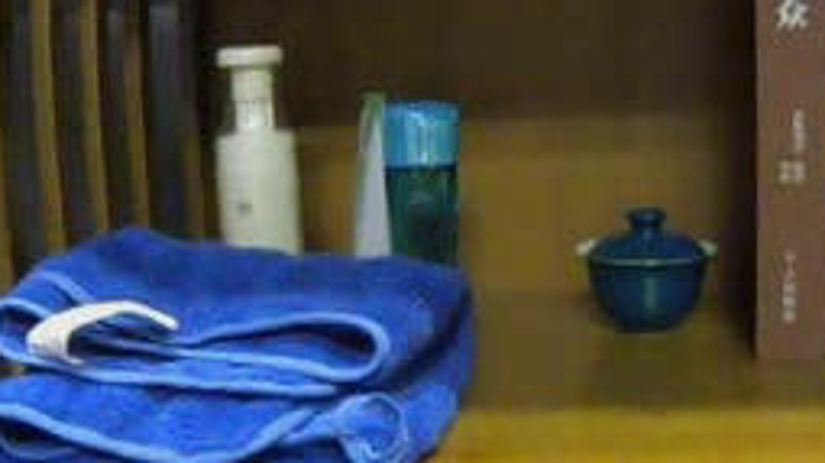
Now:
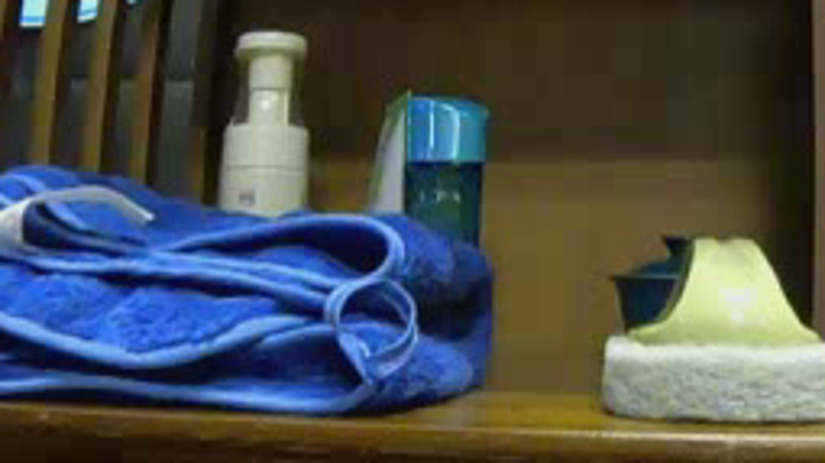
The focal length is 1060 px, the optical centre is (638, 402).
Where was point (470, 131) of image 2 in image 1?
[442, 134]
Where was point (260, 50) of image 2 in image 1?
[240, 65]
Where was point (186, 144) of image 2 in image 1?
[178, 130]
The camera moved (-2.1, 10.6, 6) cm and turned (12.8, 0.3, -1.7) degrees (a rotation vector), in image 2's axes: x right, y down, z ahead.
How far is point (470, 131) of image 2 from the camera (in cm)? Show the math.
Same point in image 1: (442, 134)
Lens distortion: too large to triangulate
Depth by eye ≈ 47.4 cm
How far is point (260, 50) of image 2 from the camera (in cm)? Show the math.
Same point in image 1: (240, 65)
Lens distortion: too large to triangulate
Depth by eye ≈ 46.3 cm
